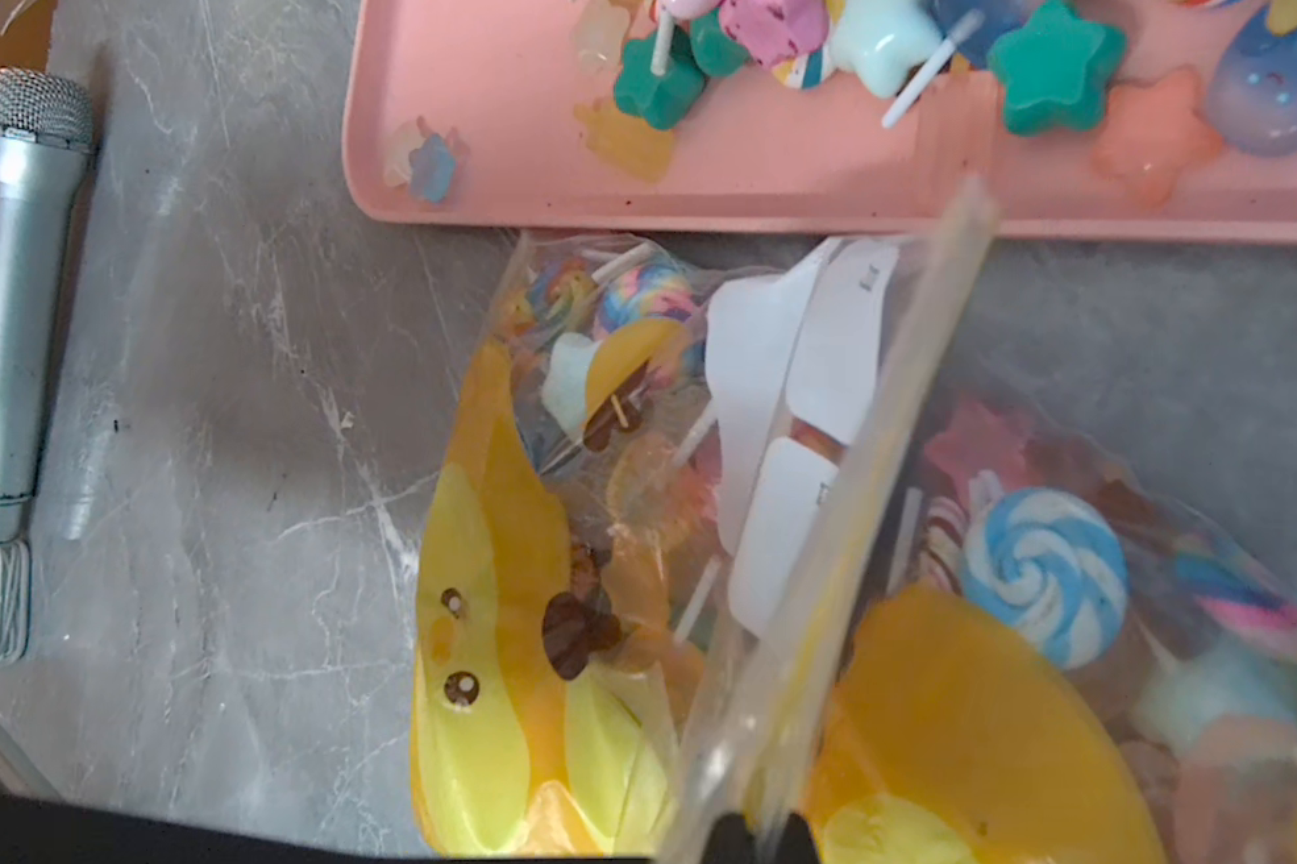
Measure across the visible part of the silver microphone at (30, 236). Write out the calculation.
Physical size ≈ 23.2 cm
Endpoints: (14, 538), (39, 73)
Size in the image = √((39 - 14)² + (538 - 73)²) = 466 px
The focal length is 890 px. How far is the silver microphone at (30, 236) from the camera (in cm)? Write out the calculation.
Distance = focal length · physical size / size in the image = 890 · 23.2 / 466 = 44.3 cm
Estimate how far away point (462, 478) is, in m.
0.212
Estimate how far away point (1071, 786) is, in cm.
12.8
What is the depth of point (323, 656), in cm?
30.7
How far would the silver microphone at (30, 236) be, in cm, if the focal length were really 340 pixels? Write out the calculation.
Distance = focal length · physical size / size in the image = 340 · 23.2 / 466 = 16.9 cm
